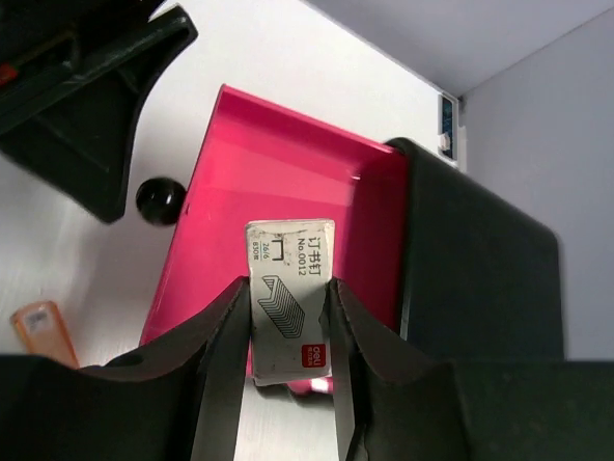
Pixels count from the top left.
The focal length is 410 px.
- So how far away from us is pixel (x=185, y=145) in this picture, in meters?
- About 0.38 meters
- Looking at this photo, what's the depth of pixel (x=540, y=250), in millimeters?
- About 337 millimeters
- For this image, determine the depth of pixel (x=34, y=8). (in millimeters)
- About 163 millimeters
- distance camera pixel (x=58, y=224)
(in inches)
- About 12 inches
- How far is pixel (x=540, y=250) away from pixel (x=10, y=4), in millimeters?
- About 375 millimeters
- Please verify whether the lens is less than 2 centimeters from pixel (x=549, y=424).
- No
